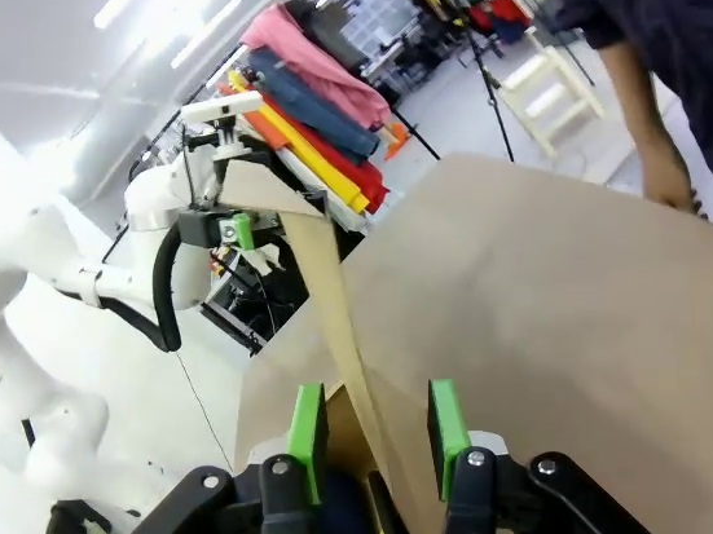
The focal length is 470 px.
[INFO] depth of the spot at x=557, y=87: 2.45 metres
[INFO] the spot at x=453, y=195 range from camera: 0.69 metres
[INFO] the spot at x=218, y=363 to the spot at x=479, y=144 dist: 2.19 metres
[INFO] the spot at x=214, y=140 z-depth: 0.44 metres
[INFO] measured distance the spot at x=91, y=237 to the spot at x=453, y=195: 1.63 metres
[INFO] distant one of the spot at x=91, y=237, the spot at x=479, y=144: the spot at x=479, y=144
